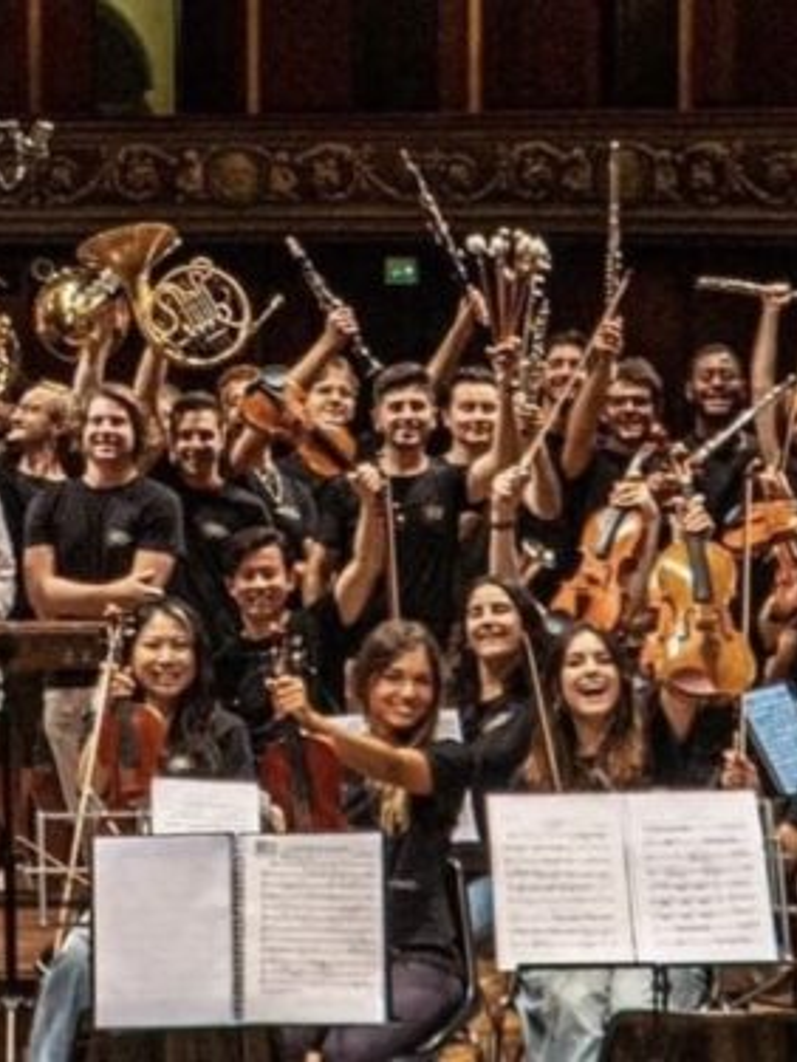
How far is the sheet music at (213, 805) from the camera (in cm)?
907.8
